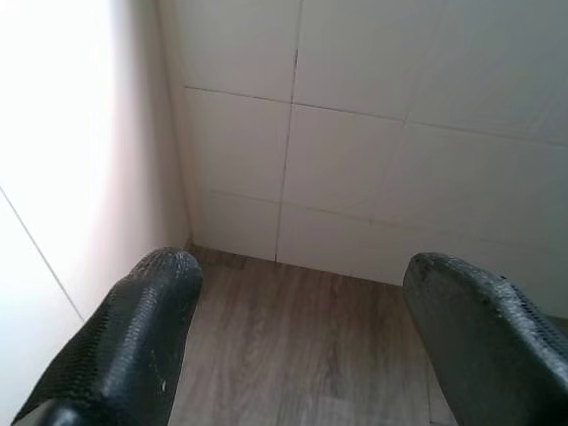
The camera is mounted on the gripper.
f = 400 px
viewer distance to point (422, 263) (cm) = 9.5
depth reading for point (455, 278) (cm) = 8.0
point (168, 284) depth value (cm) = 8.1
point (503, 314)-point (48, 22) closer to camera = point (503, 314)
